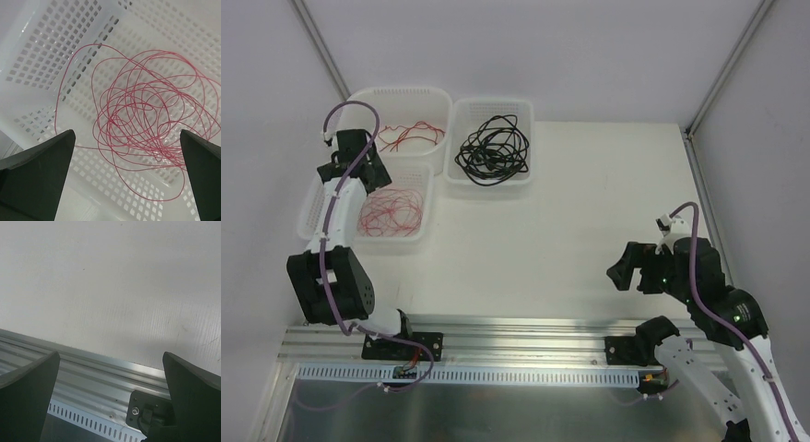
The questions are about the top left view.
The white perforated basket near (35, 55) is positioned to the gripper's left.
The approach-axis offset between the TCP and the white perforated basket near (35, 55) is 5.4 in.
